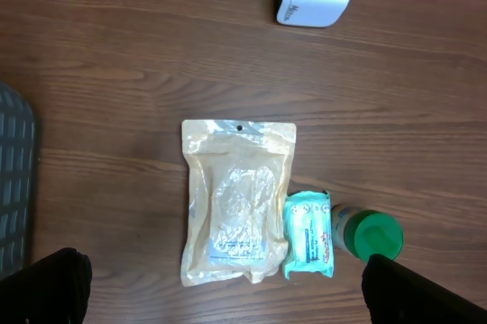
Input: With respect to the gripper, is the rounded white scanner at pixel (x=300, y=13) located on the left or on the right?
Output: Pretty sure it's right.
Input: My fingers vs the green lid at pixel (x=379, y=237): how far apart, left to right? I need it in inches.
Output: Estimate: 7.6 inches to the right.
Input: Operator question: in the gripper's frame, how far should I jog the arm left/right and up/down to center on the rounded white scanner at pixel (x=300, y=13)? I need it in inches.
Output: It's 4.2 inches to the right and 3.2 inches up.
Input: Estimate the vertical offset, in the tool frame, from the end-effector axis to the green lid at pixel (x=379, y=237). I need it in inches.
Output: In the tool frame, the vertical correction needed to align with the green lid at pixel (x=379, y=237) is 6.7 inches down.
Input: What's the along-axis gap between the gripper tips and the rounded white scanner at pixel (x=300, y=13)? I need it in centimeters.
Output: I'd say 38.4 centimeters.
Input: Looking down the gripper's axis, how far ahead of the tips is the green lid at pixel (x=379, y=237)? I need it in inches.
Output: About 8.4 inches, forward only.
